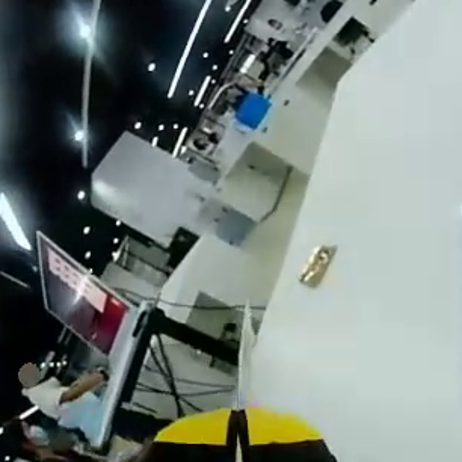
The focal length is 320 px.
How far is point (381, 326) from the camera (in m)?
0.272
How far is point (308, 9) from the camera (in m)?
3.853
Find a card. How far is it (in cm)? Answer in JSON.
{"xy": [319, 264], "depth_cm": 44.8}
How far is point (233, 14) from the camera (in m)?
4.862
